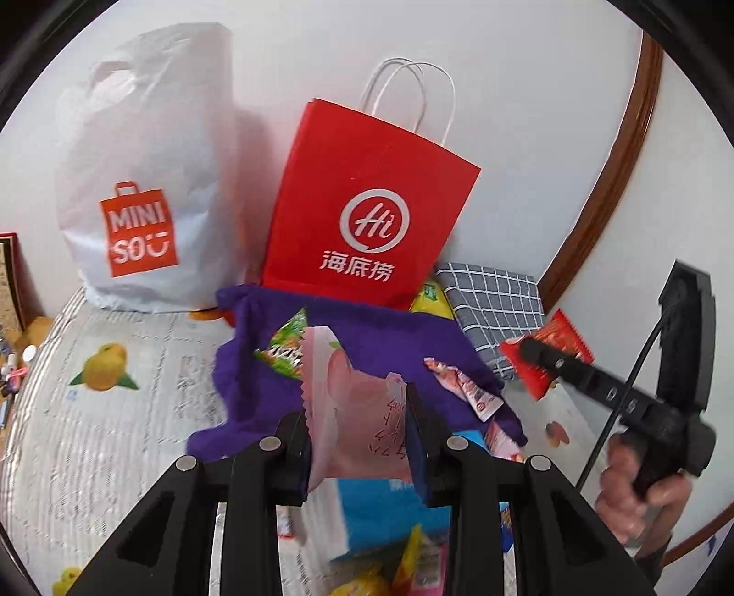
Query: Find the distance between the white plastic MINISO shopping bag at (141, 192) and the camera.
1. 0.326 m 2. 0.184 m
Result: 2
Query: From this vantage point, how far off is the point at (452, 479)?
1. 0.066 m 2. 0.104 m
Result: 1
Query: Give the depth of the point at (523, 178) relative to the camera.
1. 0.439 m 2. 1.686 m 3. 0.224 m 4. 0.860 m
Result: 1
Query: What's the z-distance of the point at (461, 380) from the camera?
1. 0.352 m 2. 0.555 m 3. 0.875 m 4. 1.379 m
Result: 1
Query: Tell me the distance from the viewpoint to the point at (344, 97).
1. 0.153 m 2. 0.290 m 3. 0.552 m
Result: 2
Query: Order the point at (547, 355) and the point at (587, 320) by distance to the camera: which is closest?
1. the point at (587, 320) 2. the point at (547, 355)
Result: 2
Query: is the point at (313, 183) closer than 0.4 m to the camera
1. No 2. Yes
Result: 2
